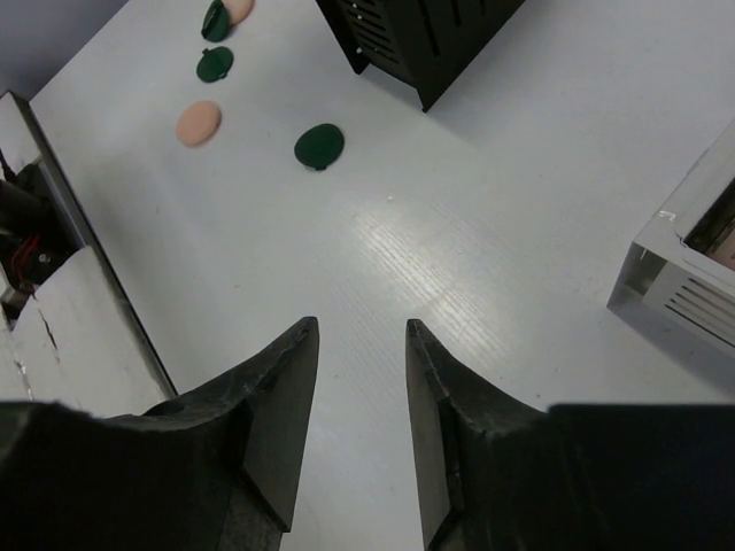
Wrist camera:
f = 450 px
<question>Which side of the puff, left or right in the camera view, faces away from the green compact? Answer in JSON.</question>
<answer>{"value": "left"}</answer>
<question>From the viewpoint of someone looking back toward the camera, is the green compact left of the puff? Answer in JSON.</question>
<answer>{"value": "yes"}</answer>
